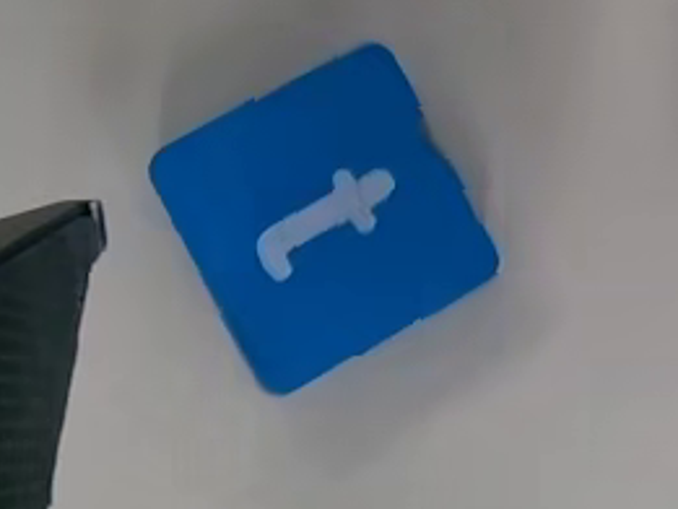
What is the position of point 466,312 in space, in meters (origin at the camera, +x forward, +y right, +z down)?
(0.135, 0.017, 0.007)

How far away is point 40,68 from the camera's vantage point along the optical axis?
0.13 meters

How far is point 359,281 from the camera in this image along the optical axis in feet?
0.41

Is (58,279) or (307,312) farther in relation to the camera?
(307,312)

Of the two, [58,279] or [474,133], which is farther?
[474,133]

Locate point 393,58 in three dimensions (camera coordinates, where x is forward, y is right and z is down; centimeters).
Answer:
(12.9, 0.7, -2.5)

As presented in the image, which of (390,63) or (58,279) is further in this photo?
(390,63)

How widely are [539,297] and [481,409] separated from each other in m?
0.02

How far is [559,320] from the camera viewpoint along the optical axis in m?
0.14

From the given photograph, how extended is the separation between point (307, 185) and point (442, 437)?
0.123 feet

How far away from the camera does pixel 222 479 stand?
131mm

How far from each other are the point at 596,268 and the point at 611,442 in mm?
23

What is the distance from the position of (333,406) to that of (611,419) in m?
0.04

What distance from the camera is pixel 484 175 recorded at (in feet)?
0.45

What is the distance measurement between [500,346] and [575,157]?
2.8 cm

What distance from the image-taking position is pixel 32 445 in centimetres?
8.8

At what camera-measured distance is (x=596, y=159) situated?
0.453ft

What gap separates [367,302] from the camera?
0.411 ft

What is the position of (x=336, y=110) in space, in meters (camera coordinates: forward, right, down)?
(0.126, 0.000, -0.018)

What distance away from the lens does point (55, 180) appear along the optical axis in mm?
132
